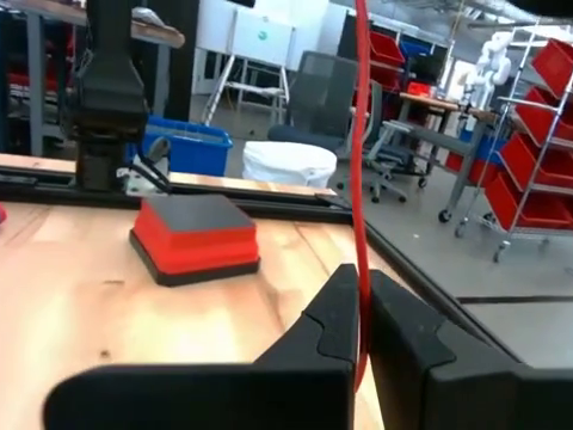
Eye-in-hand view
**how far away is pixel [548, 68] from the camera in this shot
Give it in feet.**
~8 ft.

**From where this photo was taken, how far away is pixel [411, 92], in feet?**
~13 ft.

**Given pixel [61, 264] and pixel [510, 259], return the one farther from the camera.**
Pixel [510, 259].

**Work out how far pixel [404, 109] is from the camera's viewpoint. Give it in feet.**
~13 ft.

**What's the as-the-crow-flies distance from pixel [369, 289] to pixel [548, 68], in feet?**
~10 ft.

